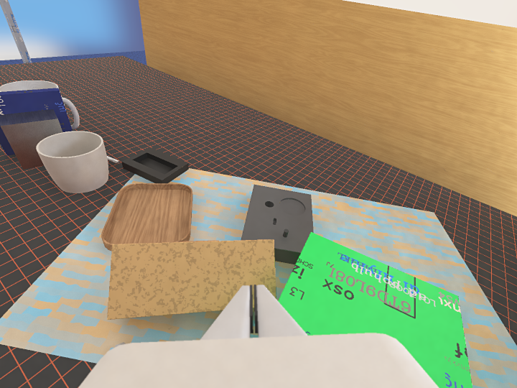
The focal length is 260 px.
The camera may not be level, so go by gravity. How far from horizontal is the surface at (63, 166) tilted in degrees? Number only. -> 89
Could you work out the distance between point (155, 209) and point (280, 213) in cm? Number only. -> 20.5
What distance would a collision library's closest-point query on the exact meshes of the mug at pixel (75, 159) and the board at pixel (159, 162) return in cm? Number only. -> 2.6
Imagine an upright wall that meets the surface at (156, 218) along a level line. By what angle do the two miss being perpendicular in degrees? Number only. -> 0
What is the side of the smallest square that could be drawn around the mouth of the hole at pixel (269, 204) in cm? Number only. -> 1.6
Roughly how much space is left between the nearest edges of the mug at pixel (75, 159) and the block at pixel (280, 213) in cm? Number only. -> 25.6
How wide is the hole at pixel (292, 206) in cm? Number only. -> 4.5
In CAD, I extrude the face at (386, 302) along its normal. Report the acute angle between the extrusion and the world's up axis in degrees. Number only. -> 0
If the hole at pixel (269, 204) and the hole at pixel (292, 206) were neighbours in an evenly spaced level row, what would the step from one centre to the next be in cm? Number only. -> 3.9
